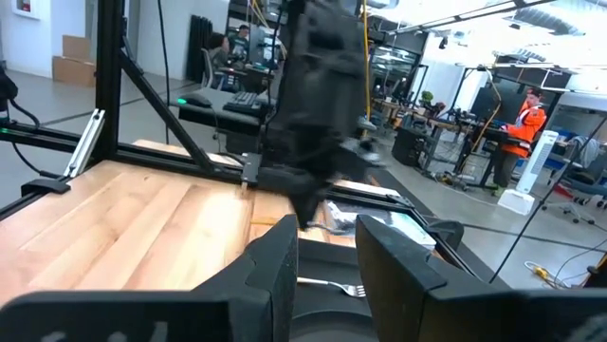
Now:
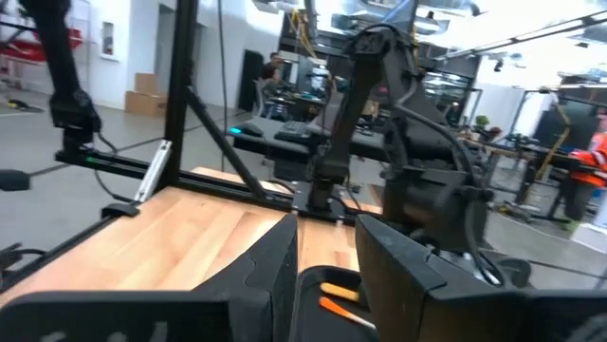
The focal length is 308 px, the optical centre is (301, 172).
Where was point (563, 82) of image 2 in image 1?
[497, 61]
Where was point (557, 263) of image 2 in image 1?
[485, 225]
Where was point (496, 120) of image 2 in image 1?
[440, 95]
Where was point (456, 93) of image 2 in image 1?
[405, 69]
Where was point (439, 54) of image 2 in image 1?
[390, 29]
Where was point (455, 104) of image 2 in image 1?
[404, 80]
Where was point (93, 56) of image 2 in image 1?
[6, 12]
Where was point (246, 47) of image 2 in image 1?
[192, 12]
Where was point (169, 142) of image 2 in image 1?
[101, 111]
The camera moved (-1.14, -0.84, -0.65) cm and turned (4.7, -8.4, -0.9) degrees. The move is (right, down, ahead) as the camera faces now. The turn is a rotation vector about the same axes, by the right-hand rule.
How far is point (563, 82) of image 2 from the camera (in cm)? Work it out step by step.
Same point in image 1: (497, 61)
Lens distortion: small
Corrected for the turn = (497, 61) rotated by (-4.7, 8.4, 0.9) degrees = (563, 82)
Disparity in x = 563 - 563 = 0 px, too small to triangulate
Estimated depth ~ 481.6 cm
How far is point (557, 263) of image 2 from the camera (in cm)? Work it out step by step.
Same point in image 1: (485, 225)
Lens distortion: small
Corrected for the turn = (485, 225) rotated by (-4.7, 8.4, 0.9) degrees = (556, 263)
Disparity in x = 556 - 557 = -1 px, too small to triangulate
Estimated depth ~ 310.3 cm
